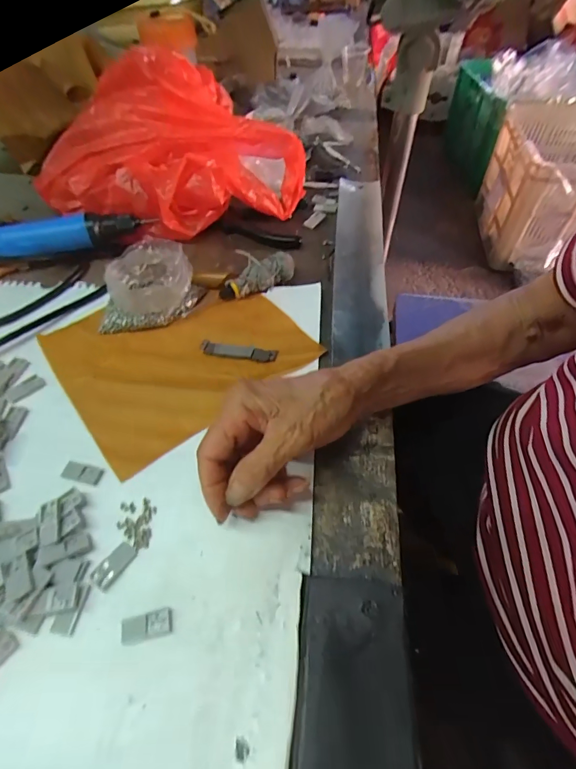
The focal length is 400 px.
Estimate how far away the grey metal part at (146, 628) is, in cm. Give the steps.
Edge pixels: (121, 634), (172, 619)
Real span ~ 3.1 cm
Span in the image = sqrt((172 - 121)**2 + (634 - 619)**2) = 53 px
Depth = focal length * real span / span in the image = 400 * 3.1 / 53 = 23.4 cm
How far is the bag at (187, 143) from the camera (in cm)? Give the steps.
Edge pixels: (37, 175), (305, 173)
Real span ~ 30.4 cm
Span in the image = sqrt((305 - 37)**2 + (175 - 173)**2) = 268 px
Depth = focal length * real span / span in the image = 400 * 30.4 / 268 = 45.4 cm
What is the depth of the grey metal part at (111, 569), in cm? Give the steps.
Edge pixels: (131, 545), (94, 586)
Real span ~ 3.5 cm
Span in the image = sqrt((131 - 94)**2 + (586 - 545)**2) = 55 px
Depth = focal length * real span / span in the image = 400 * 3.5 / 55 = 25.5 cm
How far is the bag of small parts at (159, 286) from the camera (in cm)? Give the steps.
Edge pixels: (107, 291), (205, 291)
Real span ~ 9.1 cm
Span in the image = 205 - 107 = 98 px
Depth = focal length * real span / span in the image = 400 * 9.1 / 98 = 37.1 cm
